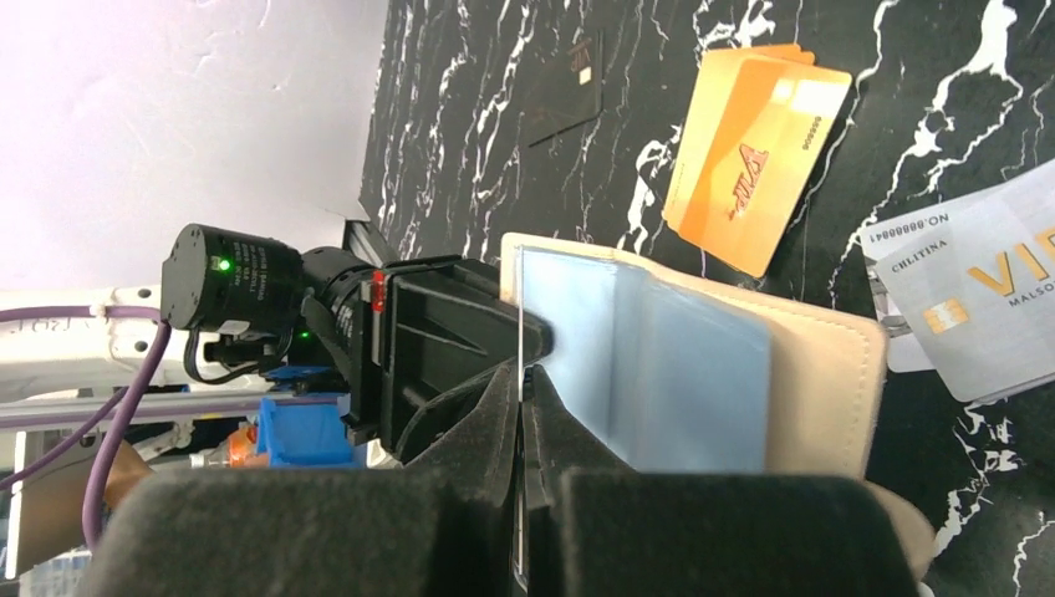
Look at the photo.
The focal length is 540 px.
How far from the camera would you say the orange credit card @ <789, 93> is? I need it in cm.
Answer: The orange credit card @ <789, 93> sits about 22.2 centimeters away.
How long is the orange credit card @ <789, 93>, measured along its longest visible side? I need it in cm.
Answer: That's around 8.6 centimeters.
